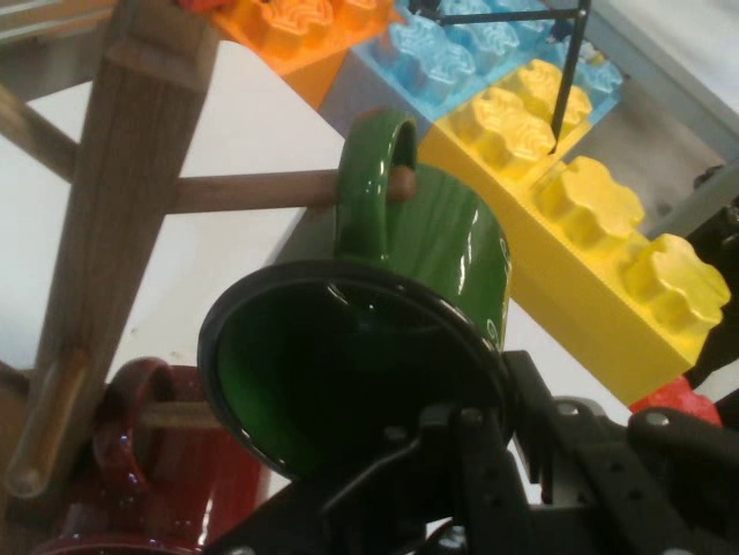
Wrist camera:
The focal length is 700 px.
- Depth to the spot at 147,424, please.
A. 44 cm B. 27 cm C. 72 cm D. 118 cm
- B.
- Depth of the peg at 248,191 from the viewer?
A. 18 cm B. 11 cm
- A.
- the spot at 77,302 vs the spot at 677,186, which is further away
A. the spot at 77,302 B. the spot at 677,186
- B.
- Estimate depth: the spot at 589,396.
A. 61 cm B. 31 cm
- A.
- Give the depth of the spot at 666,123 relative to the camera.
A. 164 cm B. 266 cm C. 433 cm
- B.
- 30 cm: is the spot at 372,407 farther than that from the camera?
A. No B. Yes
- A.
